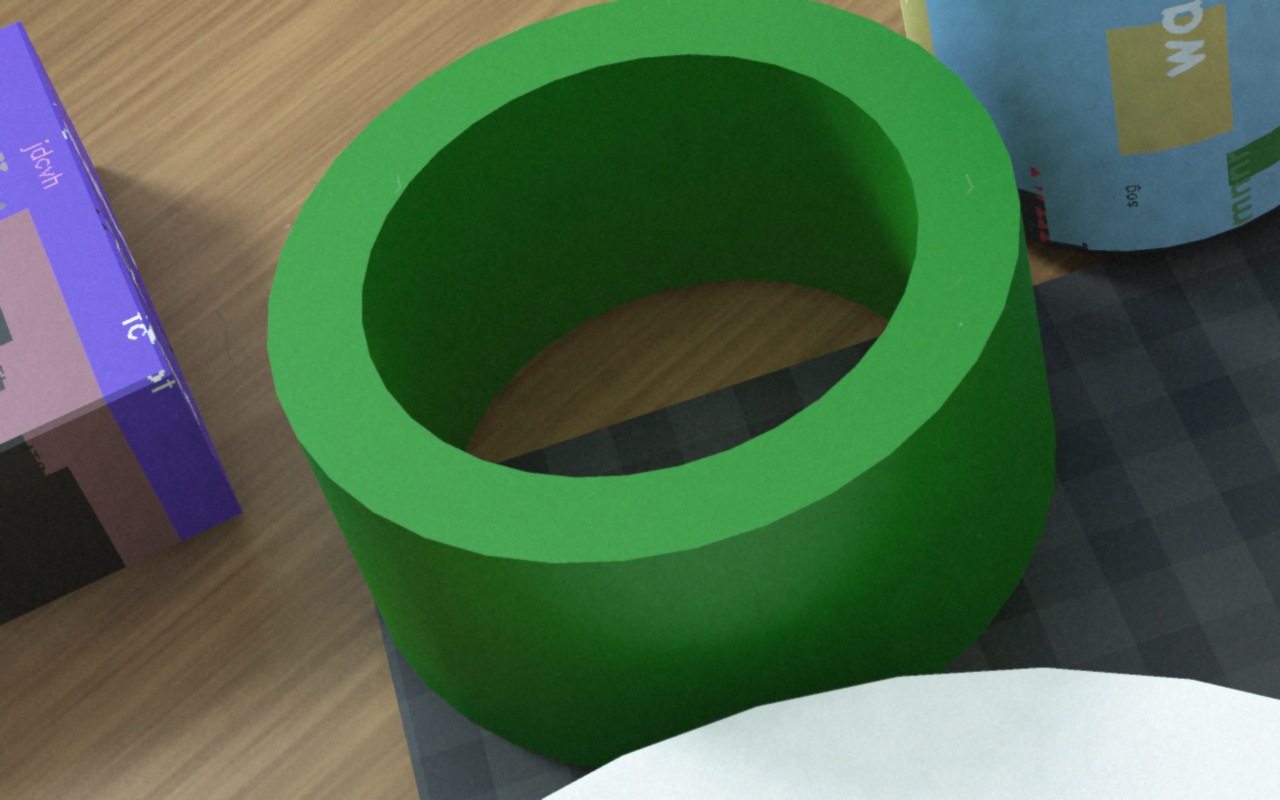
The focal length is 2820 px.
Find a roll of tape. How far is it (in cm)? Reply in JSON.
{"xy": [604, 217], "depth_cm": 42.4}
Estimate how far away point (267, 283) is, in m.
0.460
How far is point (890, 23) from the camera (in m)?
0.468
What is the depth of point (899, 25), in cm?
46.8
